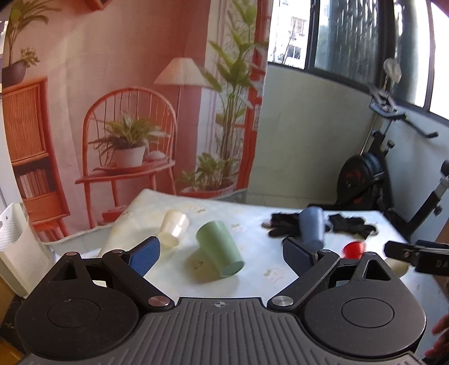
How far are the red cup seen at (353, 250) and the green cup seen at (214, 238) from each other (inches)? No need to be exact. roughly 13 inches
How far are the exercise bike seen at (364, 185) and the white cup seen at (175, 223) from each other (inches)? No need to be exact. roughly 49 inches
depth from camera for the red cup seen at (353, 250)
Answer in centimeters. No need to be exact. Looks like 41 centimeters.
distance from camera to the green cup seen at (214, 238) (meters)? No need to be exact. I'd estimate 0.40 meters.
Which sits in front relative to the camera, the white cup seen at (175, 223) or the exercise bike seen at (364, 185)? The white cup is the nearer one.
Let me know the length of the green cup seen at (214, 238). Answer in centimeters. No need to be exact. It's 12 centimeters long.
